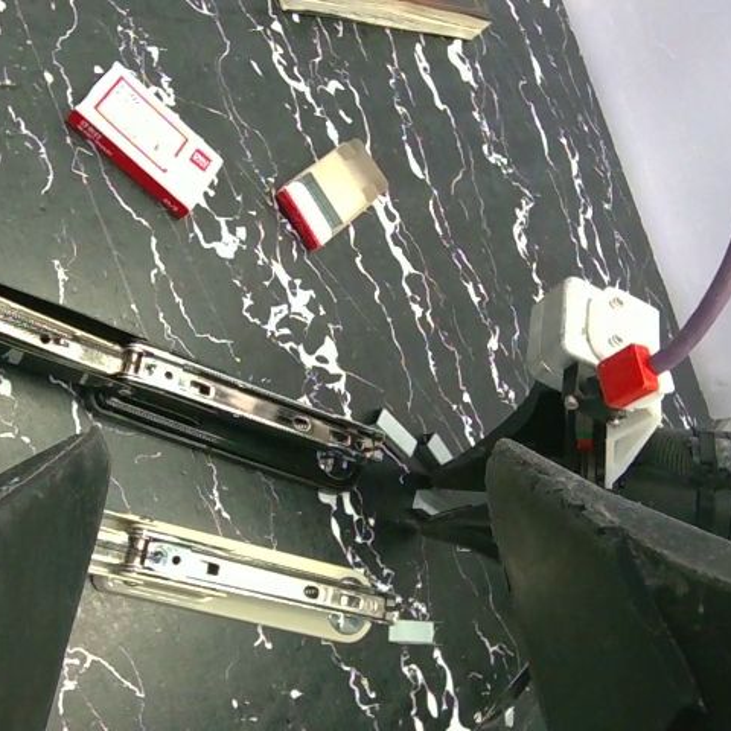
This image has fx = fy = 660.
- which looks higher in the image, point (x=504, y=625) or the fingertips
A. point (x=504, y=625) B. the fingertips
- B
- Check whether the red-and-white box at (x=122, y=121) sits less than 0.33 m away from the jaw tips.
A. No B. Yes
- B
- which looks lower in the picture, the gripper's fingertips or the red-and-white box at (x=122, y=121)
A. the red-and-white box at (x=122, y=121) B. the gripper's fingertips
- B
